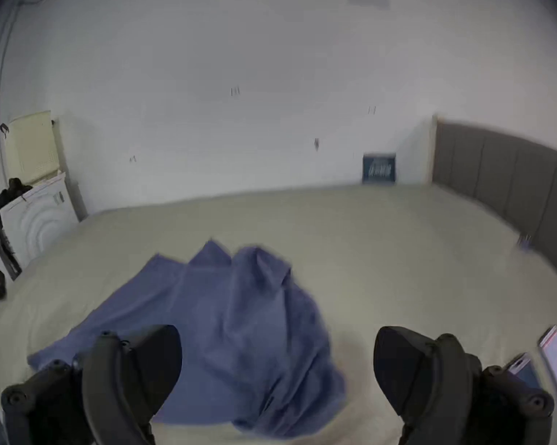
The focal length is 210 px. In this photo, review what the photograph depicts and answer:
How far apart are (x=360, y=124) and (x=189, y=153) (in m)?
0.820

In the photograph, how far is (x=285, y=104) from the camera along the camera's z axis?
0.813 metres

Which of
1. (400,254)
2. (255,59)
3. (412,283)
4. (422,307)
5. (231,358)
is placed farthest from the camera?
(255,59)

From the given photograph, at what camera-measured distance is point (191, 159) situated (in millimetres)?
928

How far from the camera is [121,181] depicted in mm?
983

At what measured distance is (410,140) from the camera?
838mm

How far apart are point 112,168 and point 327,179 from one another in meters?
1.227

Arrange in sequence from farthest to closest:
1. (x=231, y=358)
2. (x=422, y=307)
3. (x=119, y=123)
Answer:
(x=119, y=123) → (x=422, y=307) → (x=231, y=358)

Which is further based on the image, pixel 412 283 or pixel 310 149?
pixel 310 149

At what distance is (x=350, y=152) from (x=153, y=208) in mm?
999

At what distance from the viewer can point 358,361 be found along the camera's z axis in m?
0.218

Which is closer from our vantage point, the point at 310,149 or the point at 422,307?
the point at 422,307

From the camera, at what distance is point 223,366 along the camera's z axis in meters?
0.222

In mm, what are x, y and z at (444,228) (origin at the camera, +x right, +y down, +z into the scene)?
(452, 12, 444)

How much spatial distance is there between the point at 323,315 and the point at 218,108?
35.89 inches

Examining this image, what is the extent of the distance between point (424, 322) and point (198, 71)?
3.758ft

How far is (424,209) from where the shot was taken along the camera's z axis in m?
0.570

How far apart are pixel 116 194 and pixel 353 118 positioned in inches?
54.29

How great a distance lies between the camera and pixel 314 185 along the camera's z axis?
978 millimetres

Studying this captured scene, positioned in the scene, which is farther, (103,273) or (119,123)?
(119,123)

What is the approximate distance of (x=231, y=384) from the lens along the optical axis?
201mm

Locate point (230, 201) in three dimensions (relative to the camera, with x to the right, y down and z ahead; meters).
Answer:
(-0.198, -0.086, 0.837)

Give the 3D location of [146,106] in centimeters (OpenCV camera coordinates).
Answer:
(-66.4, -59.4, 80.0)
